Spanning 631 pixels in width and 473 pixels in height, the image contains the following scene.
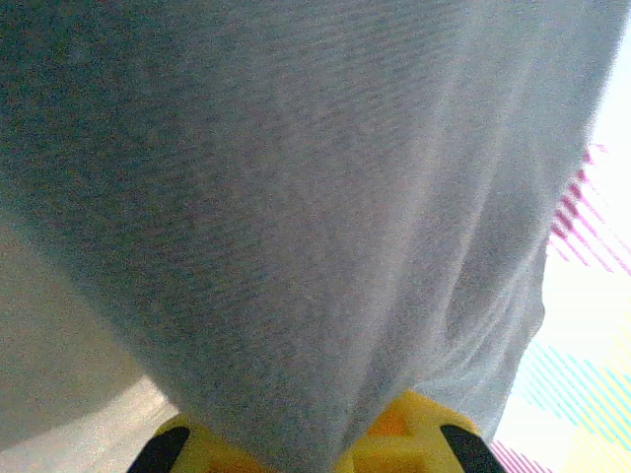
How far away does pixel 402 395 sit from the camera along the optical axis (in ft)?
0.240

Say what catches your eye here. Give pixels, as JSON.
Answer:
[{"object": "grey cloth", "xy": [296, 197]}]

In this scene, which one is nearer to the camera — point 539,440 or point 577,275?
point 577,275

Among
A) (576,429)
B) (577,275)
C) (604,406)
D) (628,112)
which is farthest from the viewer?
(576,429)

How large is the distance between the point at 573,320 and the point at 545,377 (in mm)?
76

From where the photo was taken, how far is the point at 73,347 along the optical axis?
0.075 meters

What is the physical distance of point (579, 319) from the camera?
0.286 metres

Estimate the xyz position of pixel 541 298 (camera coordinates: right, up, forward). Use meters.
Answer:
(0.178, -0.046, 0.295)

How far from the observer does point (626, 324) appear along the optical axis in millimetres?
265

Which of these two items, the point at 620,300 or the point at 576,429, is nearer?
the point at 620,300

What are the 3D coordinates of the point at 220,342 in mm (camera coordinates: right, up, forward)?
(-14, -17, 61)

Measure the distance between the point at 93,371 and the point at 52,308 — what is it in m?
0.018

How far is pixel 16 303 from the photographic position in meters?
0.065

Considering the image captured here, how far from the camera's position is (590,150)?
0.224m

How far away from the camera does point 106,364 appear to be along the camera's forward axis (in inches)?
3.19

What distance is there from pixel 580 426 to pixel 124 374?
0.403 metres

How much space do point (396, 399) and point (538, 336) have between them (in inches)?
12.03

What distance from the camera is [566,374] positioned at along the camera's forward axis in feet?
1.048
